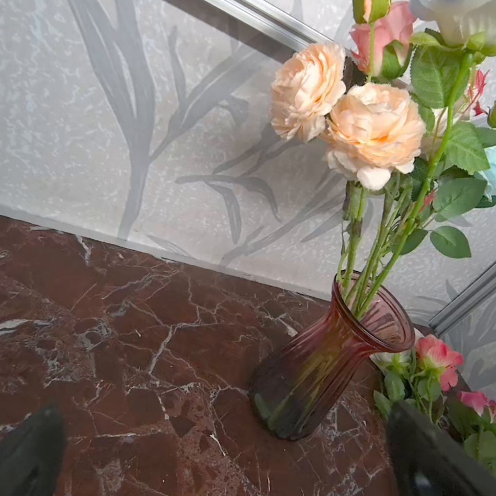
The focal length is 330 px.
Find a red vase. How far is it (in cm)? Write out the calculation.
Position in the image: (302, 376)
Endpoints: (256, 413), (392, 296)
Apparent span = √((392 − 256)² + (413 − 296)²) = 179 px
Actual span ≈ 22.5 cm
Distance = focal length × actual span ÷ apparent span = 330 × 22.5 ÷ 179 = 41.5 cm
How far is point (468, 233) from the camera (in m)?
0.70
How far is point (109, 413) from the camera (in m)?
0.38
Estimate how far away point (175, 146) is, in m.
0.52
